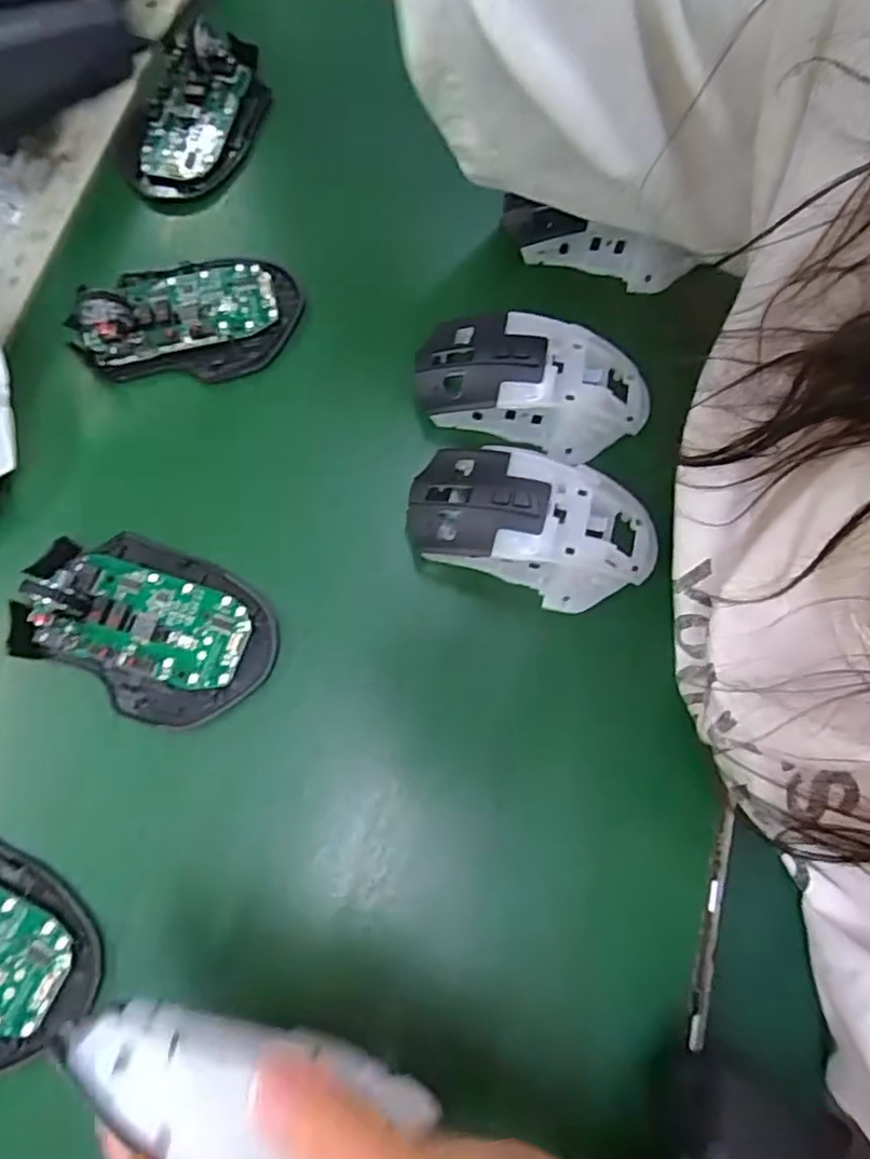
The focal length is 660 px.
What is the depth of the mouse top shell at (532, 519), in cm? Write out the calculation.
Opposite edges: (414, 478), (653, 573)
Physical size ≈ 11.6 cm
Size in the image = √((653 - 414)² + (573 - 478)²) = 257 px
Depth = focal length × physical size / size in the image = 660 × 11.6 / 257 = 29.8 cm
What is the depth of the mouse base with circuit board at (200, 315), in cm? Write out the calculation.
Opposite edges: (69, 342), (305, 307)
Physical size ≈ 12.2 cm
Size in the image = √((305 - 69)² + (342 - 307)²) = 239 px
Depth = focal length × physical size / size in the image = 660 × 12.2 / 239 = 33.7 cm
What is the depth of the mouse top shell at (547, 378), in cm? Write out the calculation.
Opposite edges: (417, 353), (648, 416)
Physical size ≈ 11.6 cm
Size in the image = √((648 - 417)² + (416 - 353)²) = 239 px
Depth = focal length × physical size / size in the image = 660 × 11.6 / 239 = 32.0 cm
